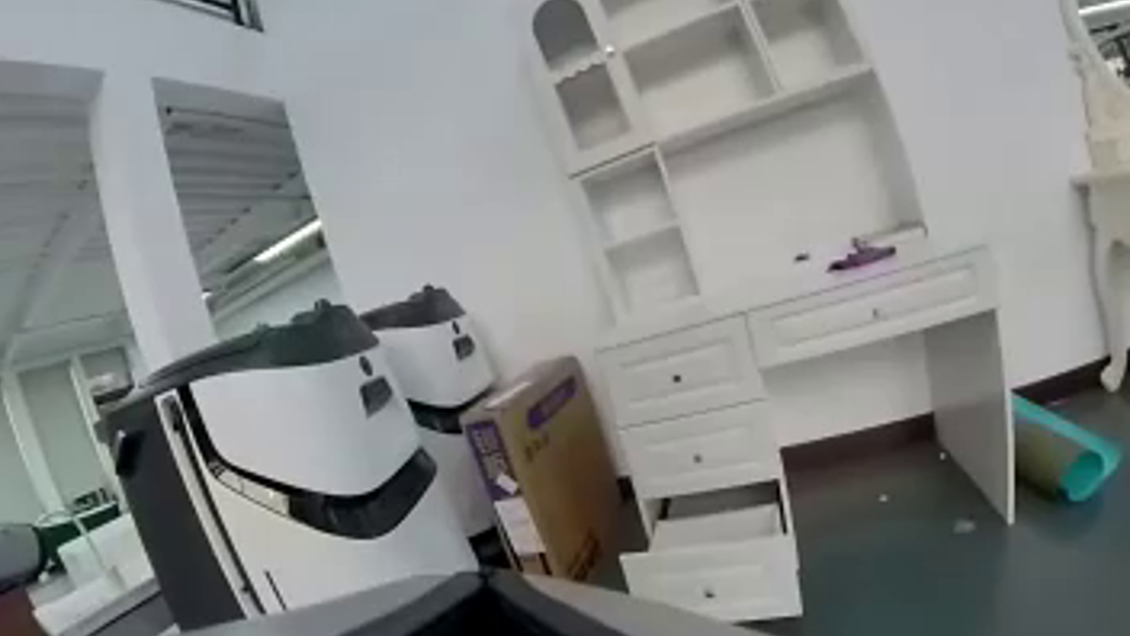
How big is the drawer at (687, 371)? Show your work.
True span ≈ 35.2 cm
Opposite edges: (611, 389), (748, 358)
Apparent span = √((748 − 611)² + (389 − 358)²) = 140 px
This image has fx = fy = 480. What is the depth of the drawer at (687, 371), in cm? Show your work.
Depth = focal length × true span / apparent span = 480 × 35.2 / 140 = 120.7 cm
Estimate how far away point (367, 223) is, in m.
2.174
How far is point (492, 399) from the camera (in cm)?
141.3
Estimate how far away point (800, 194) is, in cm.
144.6
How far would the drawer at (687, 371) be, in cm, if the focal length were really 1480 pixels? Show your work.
Depth = focal length × true span / apparent span = 1480 × 35.2 / 140 = 372.1 cm
